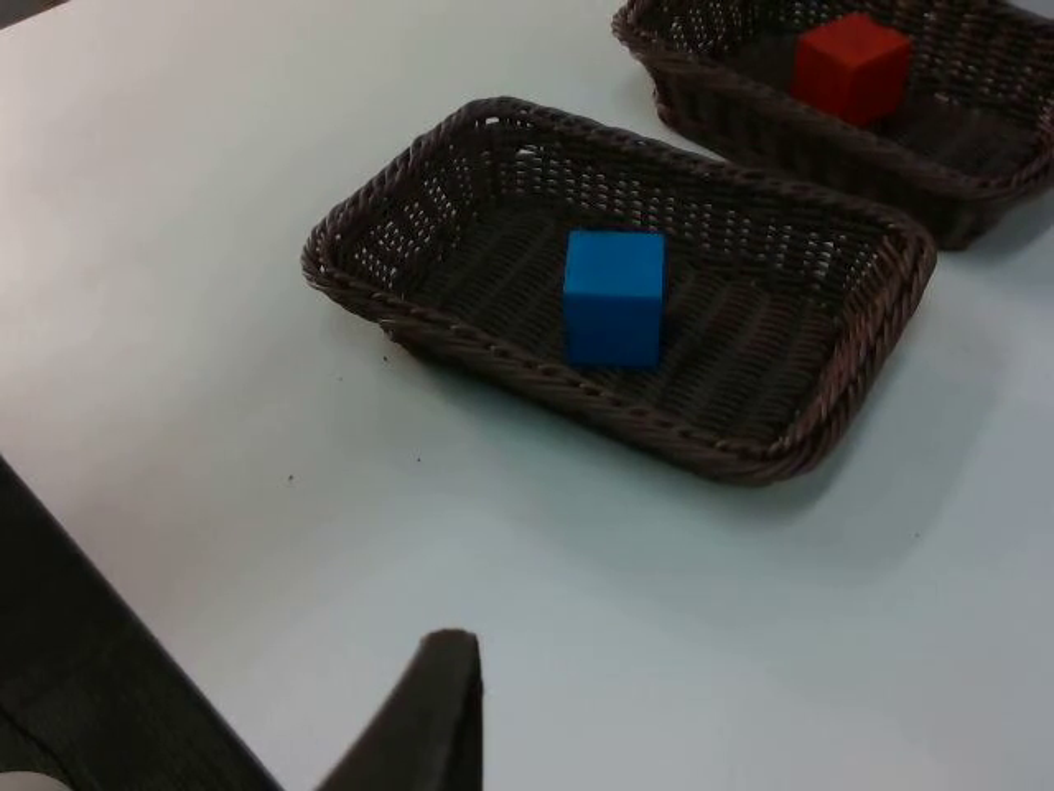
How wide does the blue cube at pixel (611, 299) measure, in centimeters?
I'd put it at 4.9 centimeters.
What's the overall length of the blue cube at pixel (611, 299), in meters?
Roughly 0.069 meters at its longest.
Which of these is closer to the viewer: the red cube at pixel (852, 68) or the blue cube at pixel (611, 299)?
The blue cube, I think.
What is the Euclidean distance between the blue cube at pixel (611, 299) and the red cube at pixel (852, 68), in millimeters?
~243 millimeters
